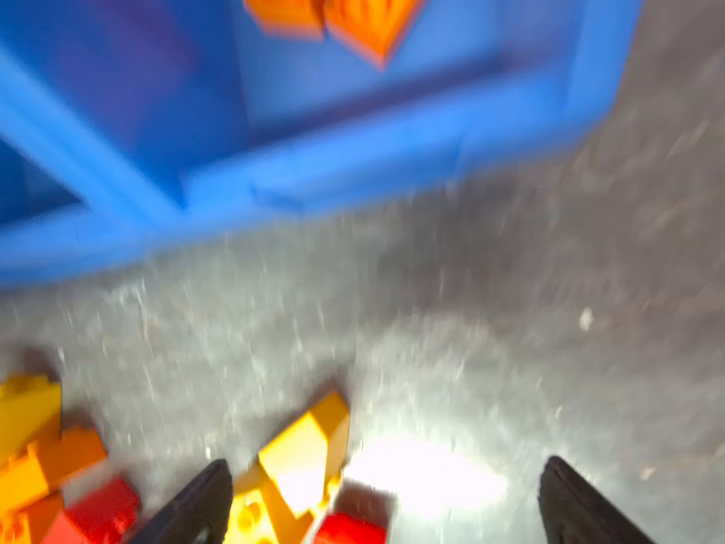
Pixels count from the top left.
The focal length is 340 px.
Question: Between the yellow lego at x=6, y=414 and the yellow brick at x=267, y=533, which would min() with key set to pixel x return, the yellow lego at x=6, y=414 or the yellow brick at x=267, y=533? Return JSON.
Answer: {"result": "the yellow lego"}

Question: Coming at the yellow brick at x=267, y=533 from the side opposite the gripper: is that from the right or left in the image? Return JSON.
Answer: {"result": "left"}

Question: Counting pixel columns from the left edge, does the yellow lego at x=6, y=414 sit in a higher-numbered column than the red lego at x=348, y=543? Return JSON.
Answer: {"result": "no"}

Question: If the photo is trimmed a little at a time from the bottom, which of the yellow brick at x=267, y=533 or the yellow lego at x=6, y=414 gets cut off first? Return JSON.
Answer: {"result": "the yellow brick"}

